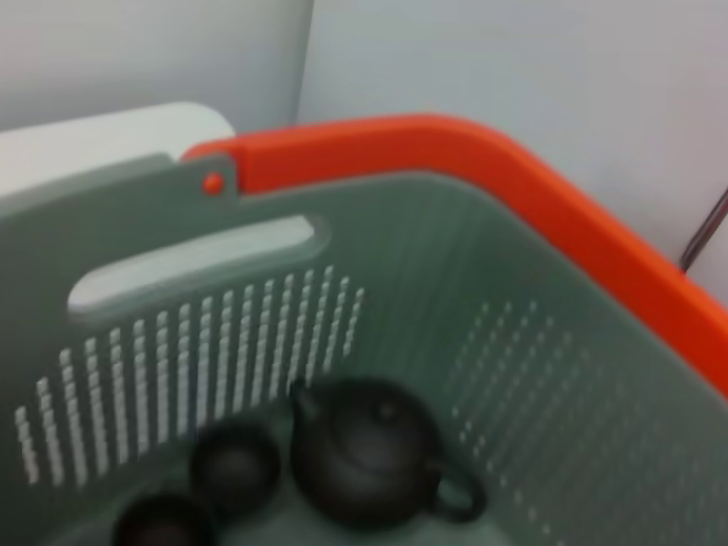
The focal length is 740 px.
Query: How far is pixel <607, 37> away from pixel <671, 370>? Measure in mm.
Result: 183 millimeters
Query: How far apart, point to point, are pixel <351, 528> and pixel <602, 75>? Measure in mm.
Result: 269 millimeters
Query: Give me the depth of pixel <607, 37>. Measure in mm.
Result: 382 millimeters
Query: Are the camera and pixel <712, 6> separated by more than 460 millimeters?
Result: no
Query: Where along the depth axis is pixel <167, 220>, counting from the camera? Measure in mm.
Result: 284 millimeters
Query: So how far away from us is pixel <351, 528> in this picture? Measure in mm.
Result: 385 millimeters
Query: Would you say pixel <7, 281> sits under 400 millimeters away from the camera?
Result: yes
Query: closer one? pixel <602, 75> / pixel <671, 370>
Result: pixel <671, 370>
